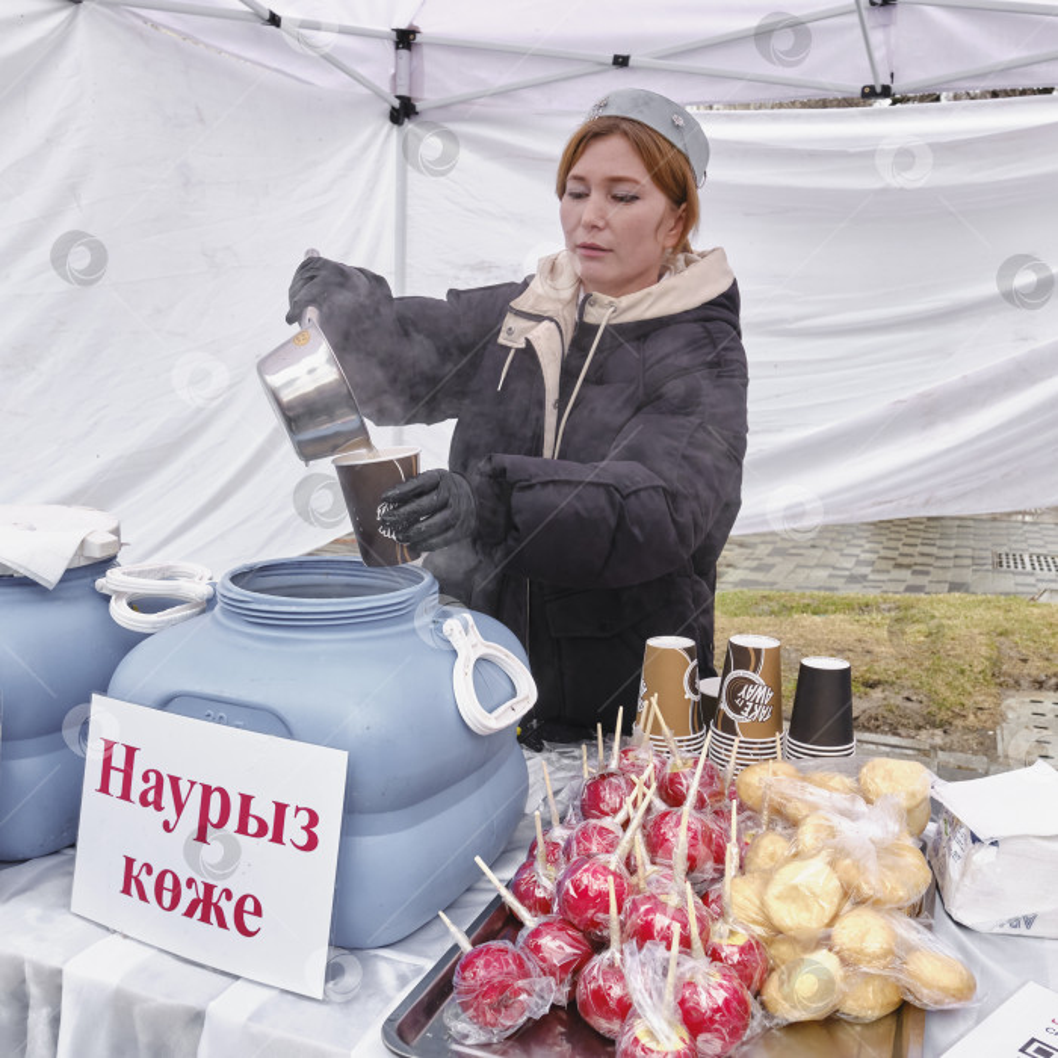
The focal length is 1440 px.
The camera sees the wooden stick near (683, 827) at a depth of 1.2 m.
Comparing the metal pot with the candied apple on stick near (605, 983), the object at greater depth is the metal pot.
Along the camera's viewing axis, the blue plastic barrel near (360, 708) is 1.3 m out.
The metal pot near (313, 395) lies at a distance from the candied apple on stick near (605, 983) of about 0.7 m.
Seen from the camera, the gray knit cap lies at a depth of 1.8 m.
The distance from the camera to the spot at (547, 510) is 1.6 m.
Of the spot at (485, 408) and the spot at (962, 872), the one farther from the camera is the spot at (485, 408).
